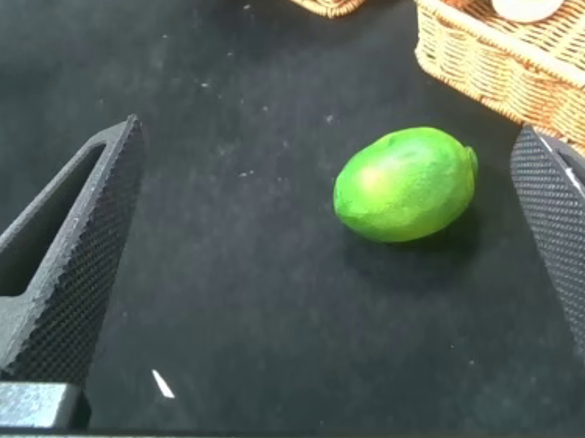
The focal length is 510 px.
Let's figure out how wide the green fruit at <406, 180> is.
7.6 centimeters

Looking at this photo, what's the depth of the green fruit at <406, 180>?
27.3 centimeters

